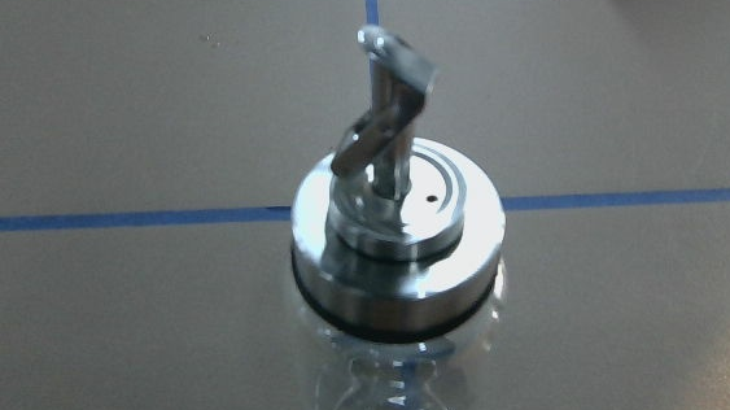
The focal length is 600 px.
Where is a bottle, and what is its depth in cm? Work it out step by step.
Location: (436, 205)
Edge pixels: (293, 241), (501, 241)
Size in the image = 501 - 293 = 208 px
Real size ≈ 4.8 cm
Distance from the camera = focal length · real size / size in the image = 600 · 4.8 / 208 = 13.8 cm
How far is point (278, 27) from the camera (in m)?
0.48
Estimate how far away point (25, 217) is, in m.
0.33
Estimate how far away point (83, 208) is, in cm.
34.1
